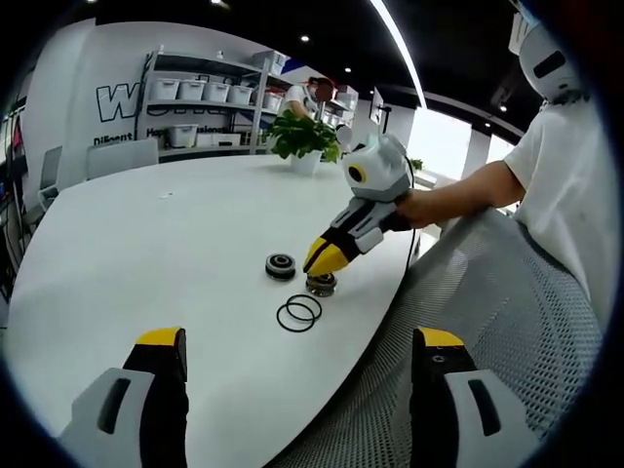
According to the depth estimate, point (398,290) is 31.9 cm from the camera.
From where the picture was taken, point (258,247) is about 34.0 cm away.
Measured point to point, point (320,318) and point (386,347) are 8.9 cm apart.
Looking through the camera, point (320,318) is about 23.0 cm away.
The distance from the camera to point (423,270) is 32.1 cm.
